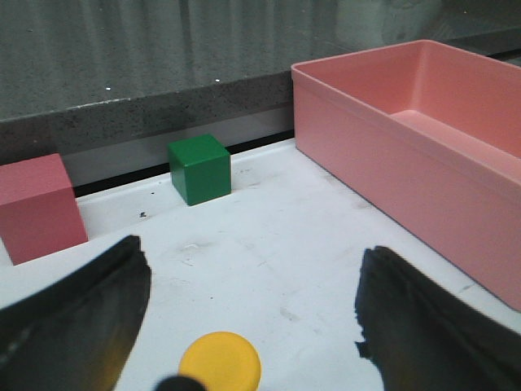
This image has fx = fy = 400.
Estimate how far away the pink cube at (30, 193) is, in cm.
34.2
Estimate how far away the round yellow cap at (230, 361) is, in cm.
18.2
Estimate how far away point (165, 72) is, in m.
0.452
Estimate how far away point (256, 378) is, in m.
0.180
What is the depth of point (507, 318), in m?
0.297
